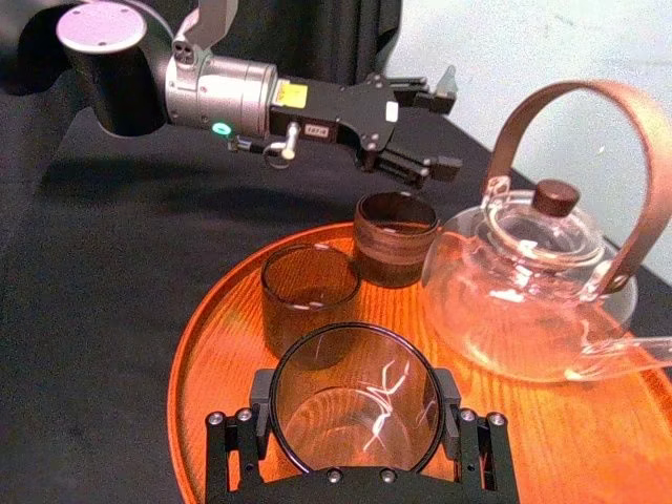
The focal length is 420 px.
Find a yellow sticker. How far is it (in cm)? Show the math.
Pixel: (291, 95)
Edge pixels: (276, 92), (305, 98)
Apparent span = √((305 − 276)² + (98 − 92)²) = 30 px
True span ≈ 2.2 cm
Distance = focal length × true span ÷ apparent span = 420 × 2.2 ÷ 30 = 30.8 cm
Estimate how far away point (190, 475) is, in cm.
21.4
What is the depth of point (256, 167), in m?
0.526
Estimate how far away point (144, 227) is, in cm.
40.5
